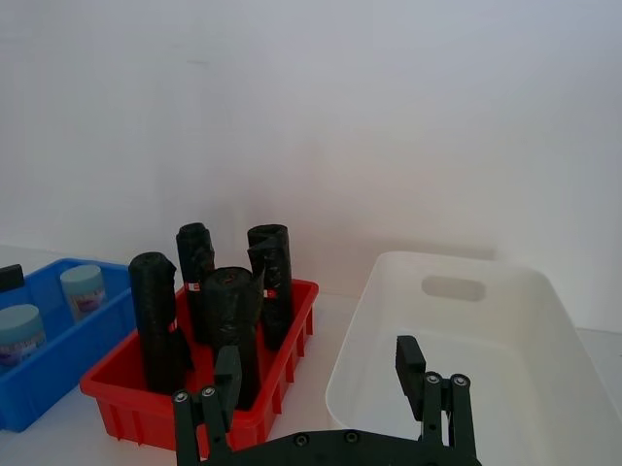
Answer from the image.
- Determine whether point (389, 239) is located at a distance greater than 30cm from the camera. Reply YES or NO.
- YES
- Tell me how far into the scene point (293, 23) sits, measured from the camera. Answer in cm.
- around 49.5cm
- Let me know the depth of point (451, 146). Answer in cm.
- around 49.6cm
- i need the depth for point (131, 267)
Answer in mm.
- around 359mm
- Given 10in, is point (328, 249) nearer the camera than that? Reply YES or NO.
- NO
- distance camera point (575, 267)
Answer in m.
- around 0.506m
